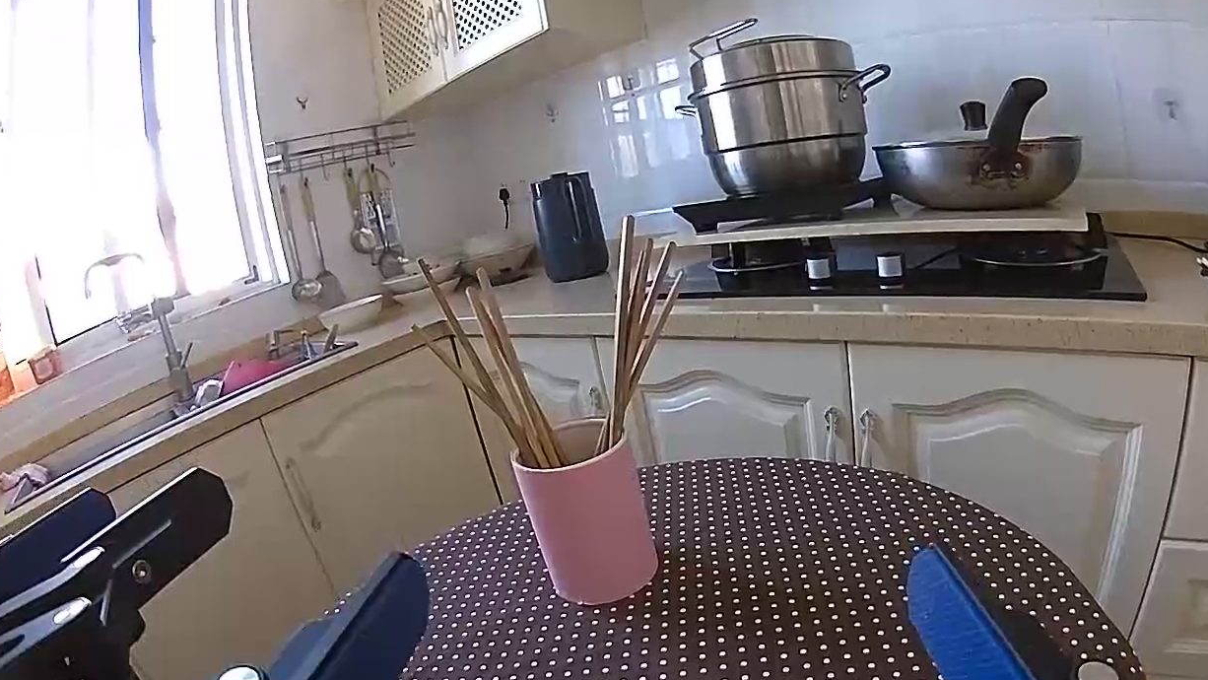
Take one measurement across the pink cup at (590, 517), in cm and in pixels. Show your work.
Physical size ≈ 13.2 cm
Endpoints: (560, 426), (618, 600)
Size in the image = √((618 − 560)² + (600 − 426)²) = 183 px
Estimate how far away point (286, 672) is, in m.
0.07
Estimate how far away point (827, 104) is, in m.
0.83
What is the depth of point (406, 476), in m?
1.11
